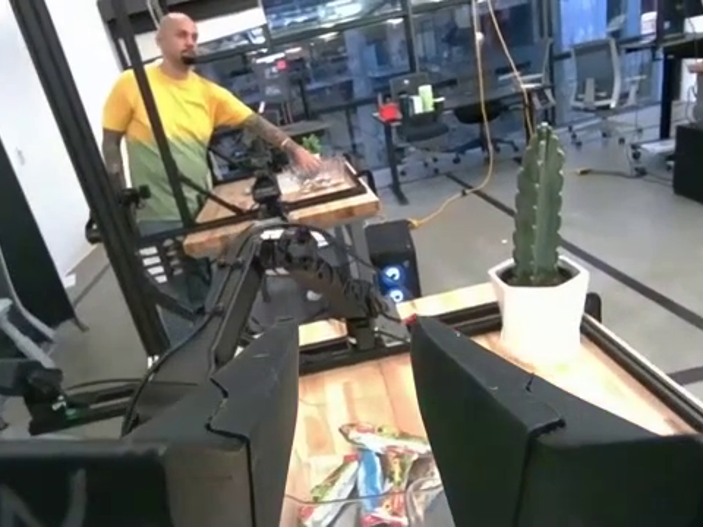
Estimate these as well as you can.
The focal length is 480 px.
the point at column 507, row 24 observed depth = 16.0 ft
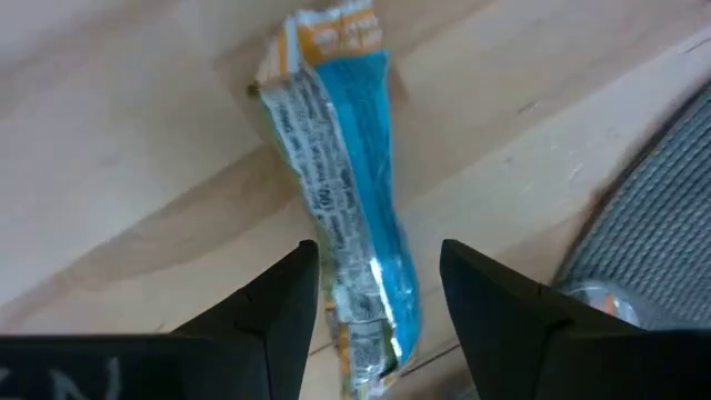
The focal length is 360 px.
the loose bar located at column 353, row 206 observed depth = 0.3 ft
